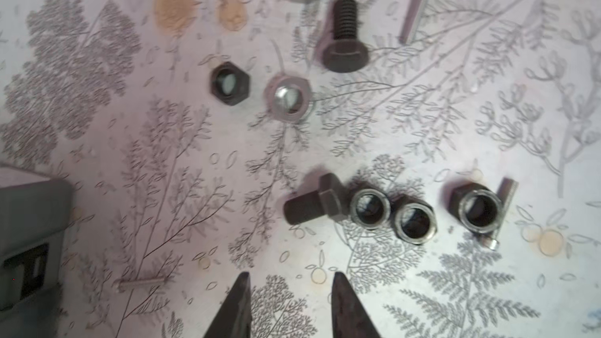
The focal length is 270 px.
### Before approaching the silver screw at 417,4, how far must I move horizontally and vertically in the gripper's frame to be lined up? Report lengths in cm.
6.5 right, then 7.9 up

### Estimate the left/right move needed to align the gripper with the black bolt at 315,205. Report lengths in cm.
1.0 right

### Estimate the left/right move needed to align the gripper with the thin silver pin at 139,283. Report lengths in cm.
10.0 left

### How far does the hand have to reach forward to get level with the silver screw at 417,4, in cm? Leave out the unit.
9.3

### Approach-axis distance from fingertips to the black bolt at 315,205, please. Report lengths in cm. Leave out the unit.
4.8

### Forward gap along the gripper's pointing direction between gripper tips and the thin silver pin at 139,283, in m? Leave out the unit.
0.049

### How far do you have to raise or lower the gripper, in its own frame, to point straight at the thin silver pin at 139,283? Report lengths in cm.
7.2 down

